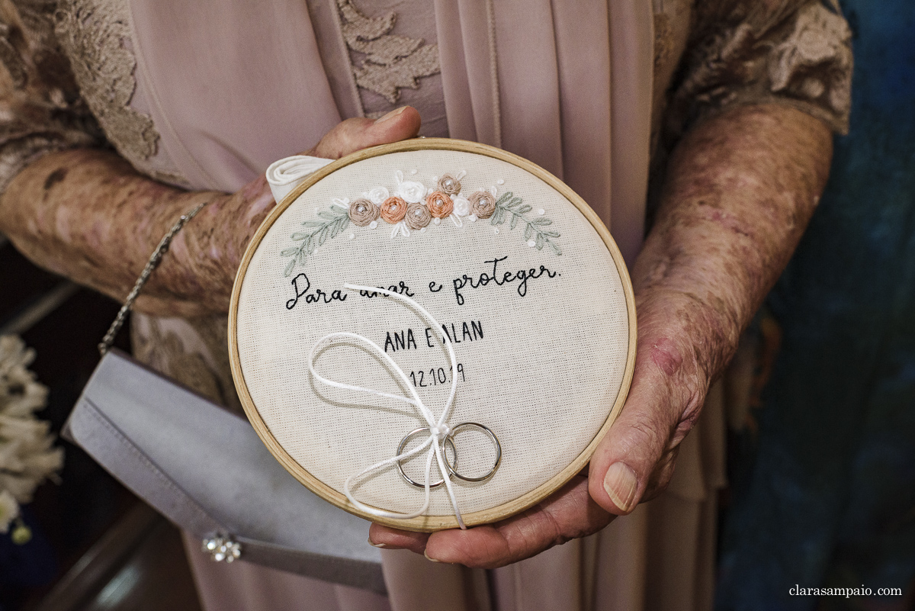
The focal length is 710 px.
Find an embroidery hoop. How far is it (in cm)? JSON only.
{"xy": [429, 519], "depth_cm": 26.8}
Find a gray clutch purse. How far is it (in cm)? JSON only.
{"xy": [214, 476], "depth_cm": 35.4}
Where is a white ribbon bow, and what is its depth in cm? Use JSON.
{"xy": [427, 413], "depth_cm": 26.6}
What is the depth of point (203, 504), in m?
0.353
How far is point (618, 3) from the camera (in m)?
0.312
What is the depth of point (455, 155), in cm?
29.5
